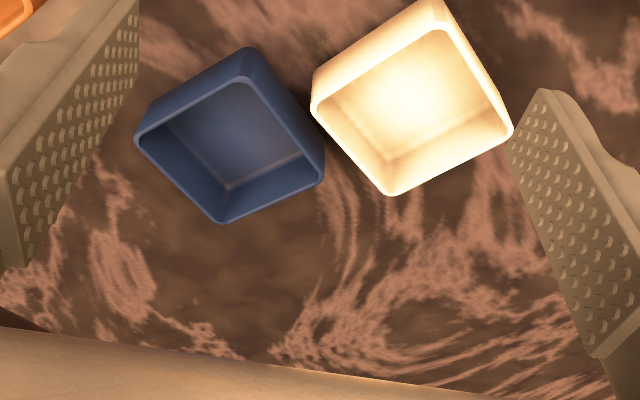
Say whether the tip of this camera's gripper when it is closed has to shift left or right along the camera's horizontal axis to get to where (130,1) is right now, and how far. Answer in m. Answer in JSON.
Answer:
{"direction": "left", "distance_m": 0.050}

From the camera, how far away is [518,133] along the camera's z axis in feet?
0.484

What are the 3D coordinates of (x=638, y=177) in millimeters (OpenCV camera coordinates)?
(70, -5, 116)

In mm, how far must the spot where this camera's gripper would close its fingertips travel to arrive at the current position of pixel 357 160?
222

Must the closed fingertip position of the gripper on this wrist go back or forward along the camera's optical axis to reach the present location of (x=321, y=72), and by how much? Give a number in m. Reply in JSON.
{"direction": "forward", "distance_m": 0.210}

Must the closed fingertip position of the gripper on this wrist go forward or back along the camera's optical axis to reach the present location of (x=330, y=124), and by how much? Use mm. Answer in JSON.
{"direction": "forward", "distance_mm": 207}

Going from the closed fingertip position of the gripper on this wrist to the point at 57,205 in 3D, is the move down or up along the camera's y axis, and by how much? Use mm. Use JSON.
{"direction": "down", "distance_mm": 33}

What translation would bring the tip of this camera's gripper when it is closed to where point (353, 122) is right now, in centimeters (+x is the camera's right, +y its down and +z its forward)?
(1.9, -2.5, 24.5)

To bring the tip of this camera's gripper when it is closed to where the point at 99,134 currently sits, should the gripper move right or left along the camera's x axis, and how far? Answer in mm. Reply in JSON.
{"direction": "left", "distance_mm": 53}

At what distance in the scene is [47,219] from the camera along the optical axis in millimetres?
96

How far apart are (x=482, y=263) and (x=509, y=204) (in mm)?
76

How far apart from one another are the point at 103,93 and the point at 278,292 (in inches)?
17.34

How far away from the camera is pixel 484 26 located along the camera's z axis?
0.343m

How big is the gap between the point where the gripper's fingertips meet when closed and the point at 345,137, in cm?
21.9

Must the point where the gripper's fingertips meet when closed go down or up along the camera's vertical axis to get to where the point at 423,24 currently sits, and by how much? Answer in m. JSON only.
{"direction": "up", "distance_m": 0.068}

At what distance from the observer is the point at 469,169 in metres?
0.423

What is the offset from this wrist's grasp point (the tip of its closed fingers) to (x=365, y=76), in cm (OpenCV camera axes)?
(2.6, -5.3, 22.3)

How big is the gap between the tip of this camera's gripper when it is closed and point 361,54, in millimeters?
198

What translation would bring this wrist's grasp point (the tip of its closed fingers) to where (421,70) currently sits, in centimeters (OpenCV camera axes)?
(6.4, -5.6, 21.9)

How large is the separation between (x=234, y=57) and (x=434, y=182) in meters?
0.190
